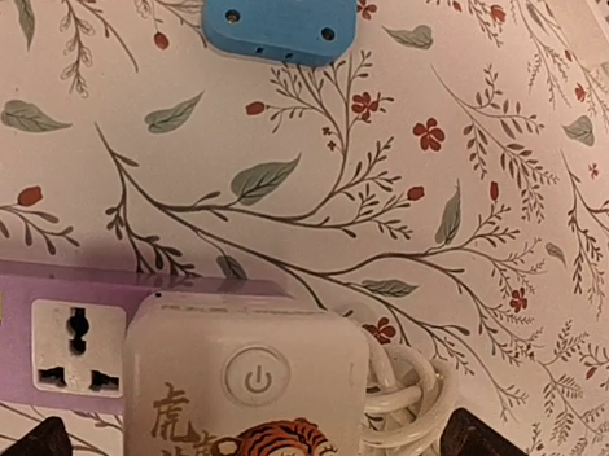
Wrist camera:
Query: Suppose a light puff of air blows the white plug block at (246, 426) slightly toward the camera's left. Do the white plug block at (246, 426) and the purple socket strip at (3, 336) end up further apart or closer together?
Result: closer together
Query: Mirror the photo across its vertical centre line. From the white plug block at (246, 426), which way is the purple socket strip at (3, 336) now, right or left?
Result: right
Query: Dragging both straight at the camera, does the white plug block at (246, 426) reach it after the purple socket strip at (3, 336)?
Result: no
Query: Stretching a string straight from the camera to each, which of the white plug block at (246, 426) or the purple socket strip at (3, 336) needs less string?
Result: the white plug block
